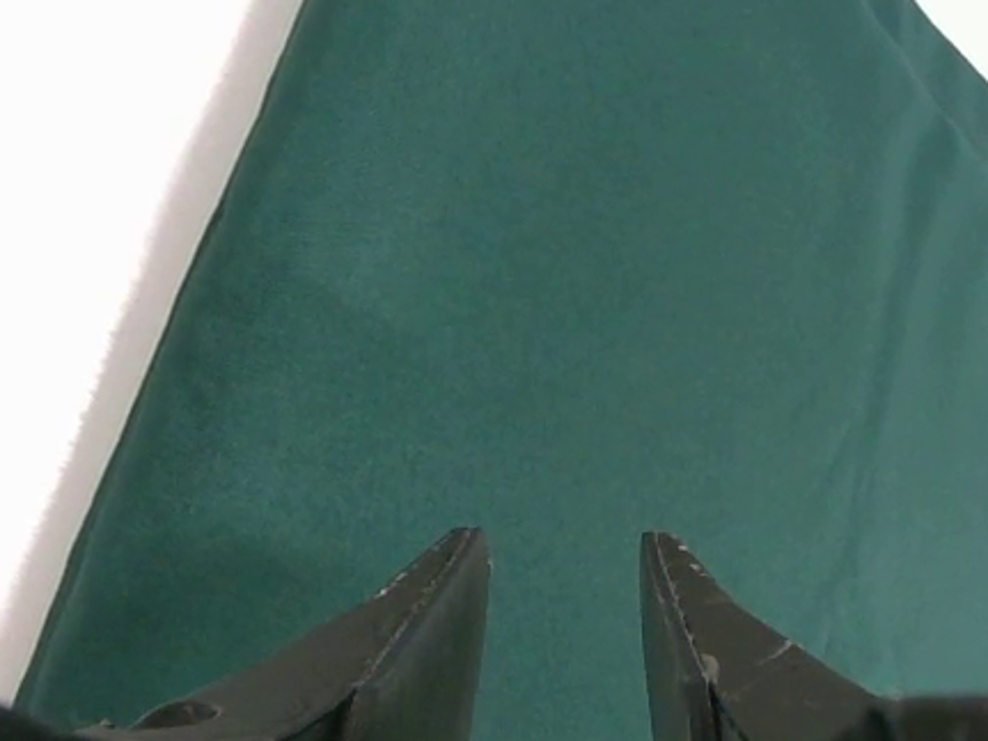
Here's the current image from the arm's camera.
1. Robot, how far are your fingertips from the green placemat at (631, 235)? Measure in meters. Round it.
0.13
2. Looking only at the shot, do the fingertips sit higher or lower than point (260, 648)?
higher
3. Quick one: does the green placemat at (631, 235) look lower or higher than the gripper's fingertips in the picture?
higher
